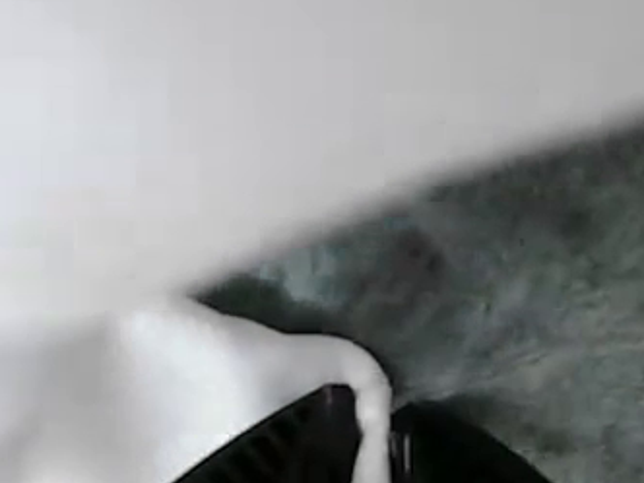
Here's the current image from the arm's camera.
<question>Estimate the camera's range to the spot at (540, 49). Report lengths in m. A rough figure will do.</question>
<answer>0.10 m</answer>
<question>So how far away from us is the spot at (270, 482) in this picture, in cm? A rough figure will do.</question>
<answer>11 cm</answer>
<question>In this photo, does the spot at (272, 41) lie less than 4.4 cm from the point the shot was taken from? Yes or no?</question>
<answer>no</answer>
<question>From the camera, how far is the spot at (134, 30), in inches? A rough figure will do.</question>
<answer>4 in</answer>
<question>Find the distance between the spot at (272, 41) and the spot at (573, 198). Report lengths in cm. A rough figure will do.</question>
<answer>4 cm</answer>
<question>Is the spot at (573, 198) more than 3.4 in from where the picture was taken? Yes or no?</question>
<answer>yes</answer>
